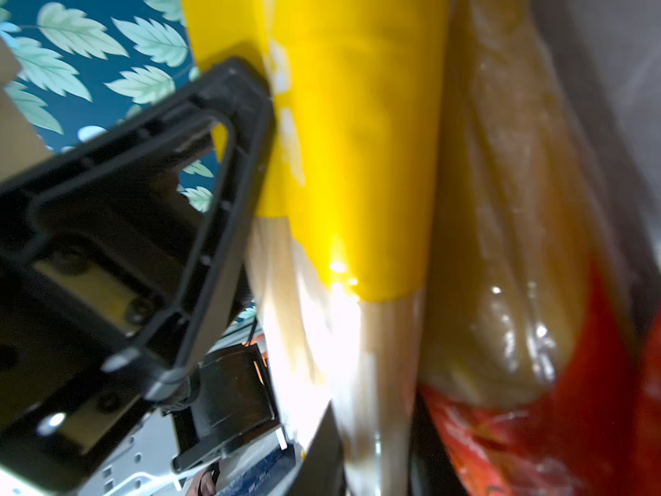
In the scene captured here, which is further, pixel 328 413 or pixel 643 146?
pixel 328 413

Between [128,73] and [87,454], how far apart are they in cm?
46.2

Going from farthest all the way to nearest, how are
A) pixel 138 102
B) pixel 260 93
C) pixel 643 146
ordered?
pixel 138 102 > pixel 260 93 > pixel 643 146

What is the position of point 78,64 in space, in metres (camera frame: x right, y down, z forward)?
(-0.307, -0.212, 0.387)

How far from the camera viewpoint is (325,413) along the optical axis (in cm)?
7.3

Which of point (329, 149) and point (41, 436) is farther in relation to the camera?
point (41, 436)

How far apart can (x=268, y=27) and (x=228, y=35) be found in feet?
0.075

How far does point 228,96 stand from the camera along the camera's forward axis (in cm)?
7.4

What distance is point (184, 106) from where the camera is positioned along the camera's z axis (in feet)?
0.245

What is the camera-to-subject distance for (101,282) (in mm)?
88

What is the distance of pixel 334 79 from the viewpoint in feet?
0.163

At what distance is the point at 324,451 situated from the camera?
6.5 cm

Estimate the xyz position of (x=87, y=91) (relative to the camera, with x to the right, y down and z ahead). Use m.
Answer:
(-0.310, -0.188, 0.403)

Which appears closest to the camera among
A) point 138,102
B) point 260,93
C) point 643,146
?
point 643,146

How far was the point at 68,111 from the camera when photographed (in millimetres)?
407

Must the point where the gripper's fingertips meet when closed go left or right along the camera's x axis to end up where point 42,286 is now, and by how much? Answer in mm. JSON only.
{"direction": "left", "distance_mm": 84}

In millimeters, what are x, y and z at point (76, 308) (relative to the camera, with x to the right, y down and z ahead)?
(-65, 14, 83)

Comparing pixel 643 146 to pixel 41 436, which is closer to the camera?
pixel 643 146

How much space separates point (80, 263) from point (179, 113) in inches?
1.84

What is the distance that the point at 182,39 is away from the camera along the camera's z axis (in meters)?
0.408

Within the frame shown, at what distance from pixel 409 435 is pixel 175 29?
51.1cm

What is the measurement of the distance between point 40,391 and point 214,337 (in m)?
0.038

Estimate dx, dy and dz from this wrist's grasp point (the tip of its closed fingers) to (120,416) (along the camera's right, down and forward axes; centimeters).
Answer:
(-7.2, -0.5, -0.7)

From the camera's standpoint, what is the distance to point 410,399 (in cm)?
6.7

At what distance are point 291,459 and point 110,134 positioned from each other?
0.330 metres

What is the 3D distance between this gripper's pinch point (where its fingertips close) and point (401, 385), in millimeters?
35

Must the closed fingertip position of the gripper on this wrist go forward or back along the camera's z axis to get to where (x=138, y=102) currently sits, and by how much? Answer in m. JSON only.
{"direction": "forward", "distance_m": 0.330}
